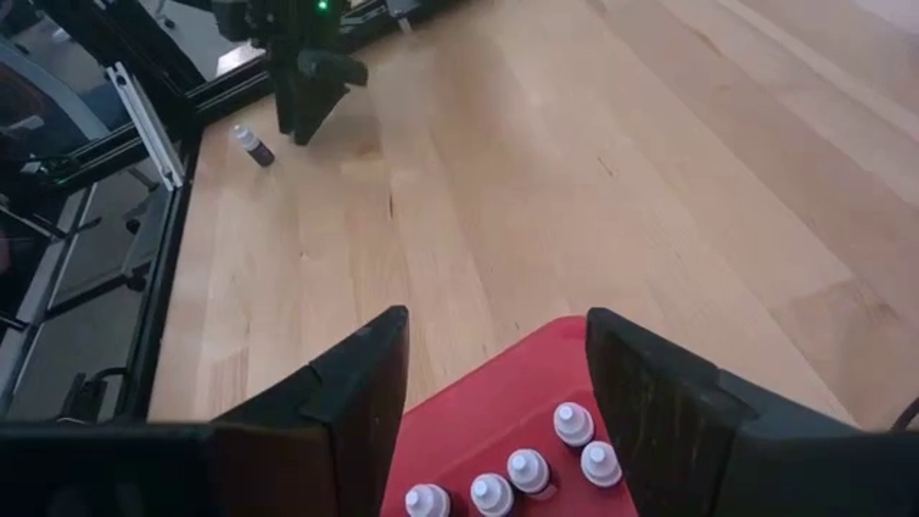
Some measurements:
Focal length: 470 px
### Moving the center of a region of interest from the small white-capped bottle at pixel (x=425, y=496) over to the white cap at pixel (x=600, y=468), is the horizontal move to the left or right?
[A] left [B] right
B

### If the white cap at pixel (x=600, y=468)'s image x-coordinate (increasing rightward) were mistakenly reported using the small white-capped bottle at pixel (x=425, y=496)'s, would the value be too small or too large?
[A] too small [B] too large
A

